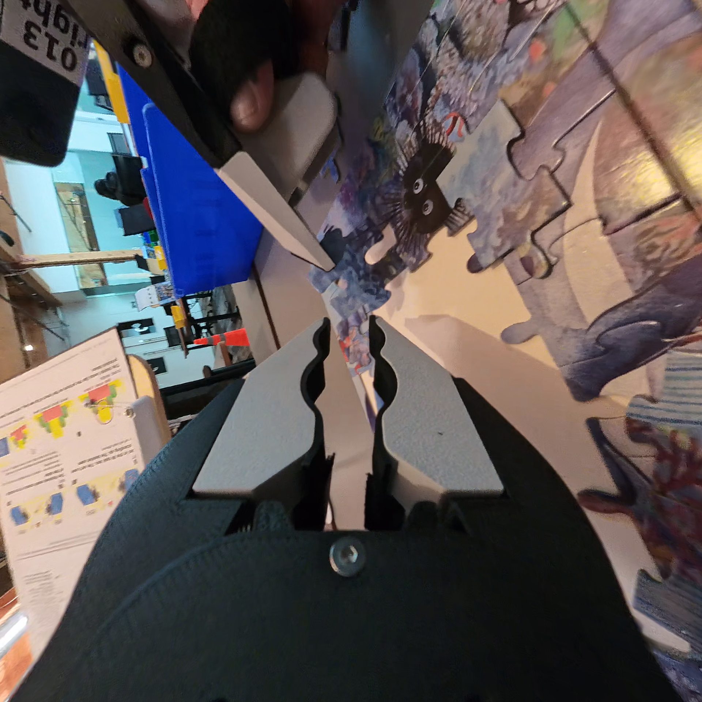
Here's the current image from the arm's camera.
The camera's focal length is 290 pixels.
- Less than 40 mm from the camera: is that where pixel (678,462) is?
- no
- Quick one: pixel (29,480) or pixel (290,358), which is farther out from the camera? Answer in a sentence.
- Pixel (29,480) is the more distant one.
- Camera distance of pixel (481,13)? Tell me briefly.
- Around 105 mm.
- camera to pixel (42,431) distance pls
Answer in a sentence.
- I'd say 388 mm.
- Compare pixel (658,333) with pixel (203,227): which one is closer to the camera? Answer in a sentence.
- Pixel (658,333) is closer.
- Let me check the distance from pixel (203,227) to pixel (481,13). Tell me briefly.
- Estimated: 280 mm.
